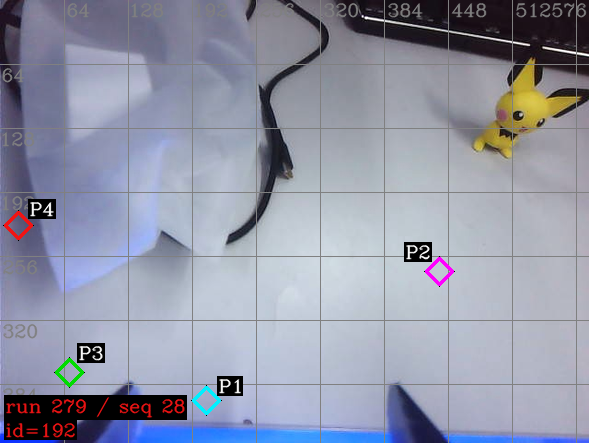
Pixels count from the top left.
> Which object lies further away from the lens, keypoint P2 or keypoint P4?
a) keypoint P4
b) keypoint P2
b
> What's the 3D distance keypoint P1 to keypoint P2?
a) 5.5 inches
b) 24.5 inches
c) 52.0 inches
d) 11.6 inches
a
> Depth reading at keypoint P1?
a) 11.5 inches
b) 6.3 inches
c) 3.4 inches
b
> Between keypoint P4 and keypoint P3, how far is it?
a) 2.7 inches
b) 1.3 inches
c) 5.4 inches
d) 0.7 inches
a
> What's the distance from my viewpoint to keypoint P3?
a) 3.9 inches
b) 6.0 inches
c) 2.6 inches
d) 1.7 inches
b
